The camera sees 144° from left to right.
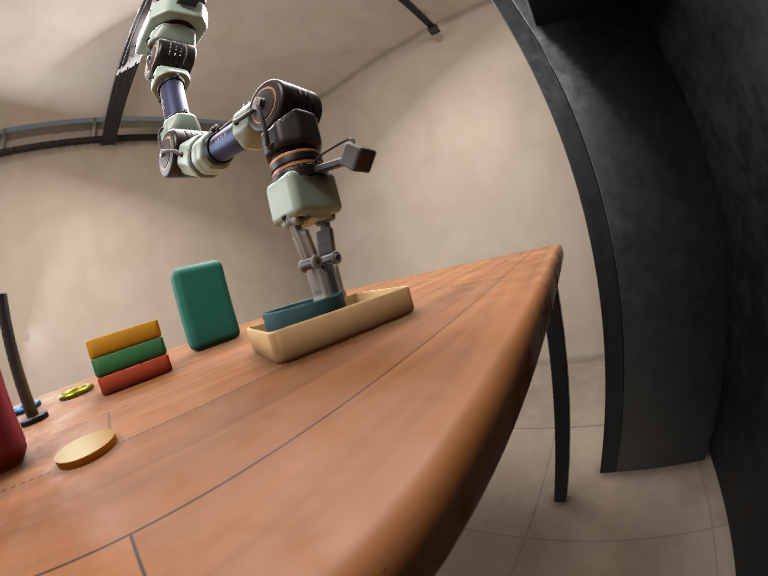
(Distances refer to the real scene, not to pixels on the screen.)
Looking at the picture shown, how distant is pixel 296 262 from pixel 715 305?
9.577 ft

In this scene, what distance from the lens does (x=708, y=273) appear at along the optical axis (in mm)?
479

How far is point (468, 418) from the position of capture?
0.332 ft

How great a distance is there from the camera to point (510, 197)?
1671 millimetres

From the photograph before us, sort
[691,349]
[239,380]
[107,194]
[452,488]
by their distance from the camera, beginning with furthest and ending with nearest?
[107,194] → [691,349] → [239,380] → [452,488]

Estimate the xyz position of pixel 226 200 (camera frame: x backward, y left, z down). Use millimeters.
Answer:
(-2283, 1335, -742)

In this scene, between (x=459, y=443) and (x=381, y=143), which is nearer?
(x=459, y=443)

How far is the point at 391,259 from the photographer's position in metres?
2.261

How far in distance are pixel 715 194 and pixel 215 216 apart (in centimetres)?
286.7

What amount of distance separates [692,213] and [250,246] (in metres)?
2.753

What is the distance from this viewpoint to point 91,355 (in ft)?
0.792

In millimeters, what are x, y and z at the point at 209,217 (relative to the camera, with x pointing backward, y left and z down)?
(-2143, 1407, -568)

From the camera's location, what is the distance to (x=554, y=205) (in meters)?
1.530

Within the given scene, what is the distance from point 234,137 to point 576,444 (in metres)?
1.417

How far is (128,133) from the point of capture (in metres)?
1.563

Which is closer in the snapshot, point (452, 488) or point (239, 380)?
point (452, 488)

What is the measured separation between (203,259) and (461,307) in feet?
7.612

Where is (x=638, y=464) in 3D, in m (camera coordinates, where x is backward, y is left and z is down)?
(-0.652, -0.860, 0.597)

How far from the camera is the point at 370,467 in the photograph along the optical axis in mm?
85

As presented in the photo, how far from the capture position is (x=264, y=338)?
251mm

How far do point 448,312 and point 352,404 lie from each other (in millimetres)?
166

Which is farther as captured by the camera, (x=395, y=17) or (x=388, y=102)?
(x=388, y=102)

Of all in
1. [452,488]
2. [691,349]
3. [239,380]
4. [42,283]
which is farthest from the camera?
[42,283]
